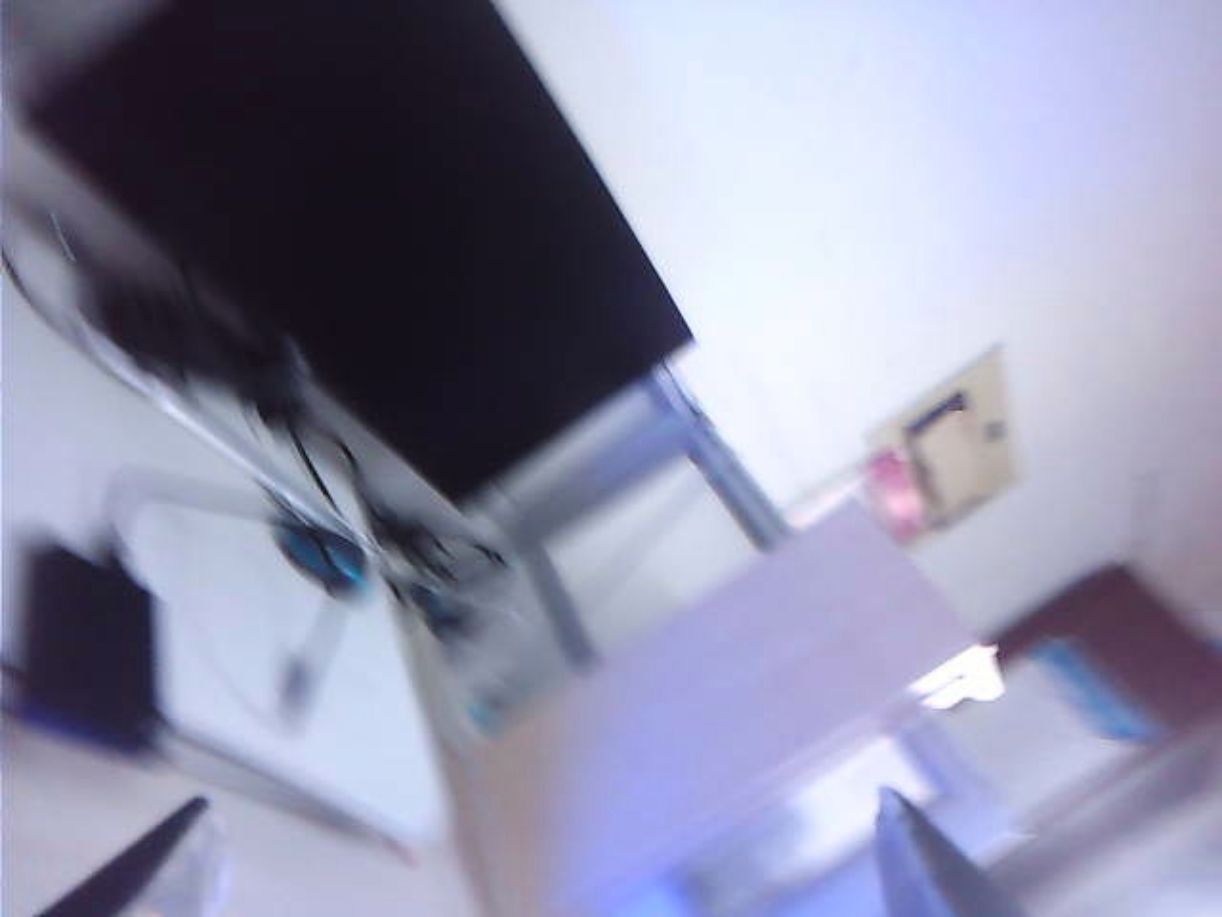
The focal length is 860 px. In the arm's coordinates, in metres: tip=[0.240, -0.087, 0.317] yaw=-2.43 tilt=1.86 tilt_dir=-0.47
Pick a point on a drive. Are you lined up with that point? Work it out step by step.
Drive: pixel (84, 640)
Going straight down, the gripper lands: below the picture
Offset right in the picture ≈ -0.107 m
Offset up in the picture ≈ 0.339 m
Picture right, in the arm's axes = (cos(yaw), sin(yaw)) = (cos(-2.43), sin(-2.43)) = (-0.757, -0.653)
Picture up, in the arm's axes = (-sin(yaw), cos(yaw)) = (0.653, -0.757)
Move = offset right × picture right + offset up × picture up = -0.107 × (-0.757, -0.653) + 0.339 × (0.653, -0.757) = (0.302, -0.187) m
Target = tip + move = (0.240, -0.087) + (0.302, -0.187) = (0.542, -0.274) m
Distance to move = √(0.302² + (-0.187)²) = 0.355 m
Lined up (within 0.02 m)? 0.355 ≥ 0.02, so no
